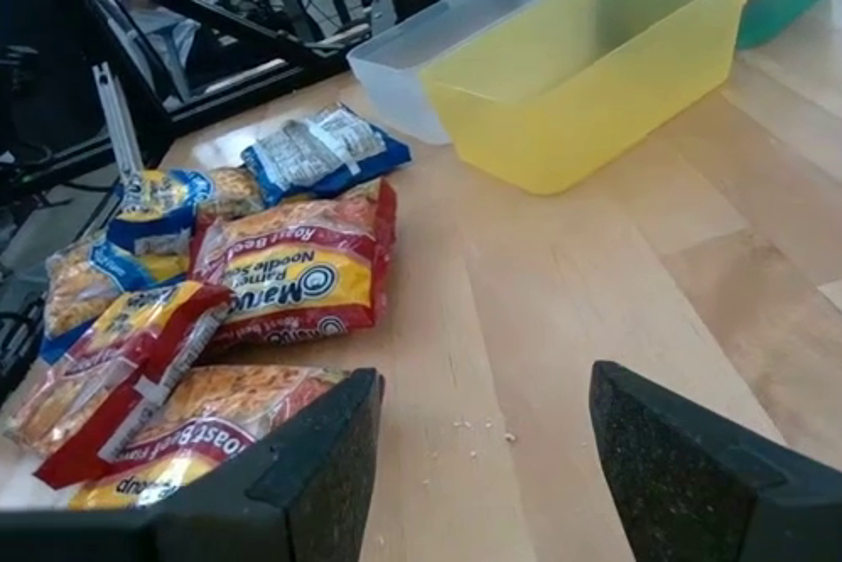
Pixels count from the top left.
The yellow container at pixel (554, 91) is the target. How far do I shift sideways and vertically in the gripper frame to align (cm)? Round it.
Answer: Move 5 cm to the right and 6 cm up.
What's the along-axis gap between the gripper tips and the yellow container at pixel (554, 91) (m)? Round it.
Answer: Approximately 0.22 m.
